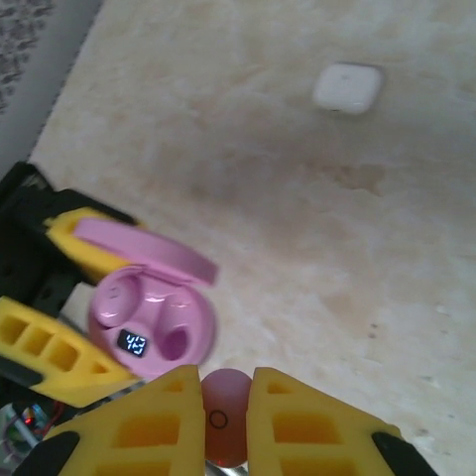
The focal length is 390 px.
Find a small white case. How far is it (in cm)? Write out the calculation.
Pixel: (347, 87)
Edge pixels: (315, 84), (379, 92)
Size in pixels = √((379 − 315)² + (92 − 84)²) = 64 px
Real size ≈ 6.0 cm
Depth = focal length × real size ÷ size in pixels = 390 × 6.0 ÷ 64 = 36.6 cm
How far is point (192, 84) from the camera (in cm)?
48.3
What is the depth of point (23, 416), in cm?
49.8
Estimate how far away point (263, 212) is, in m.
0.392
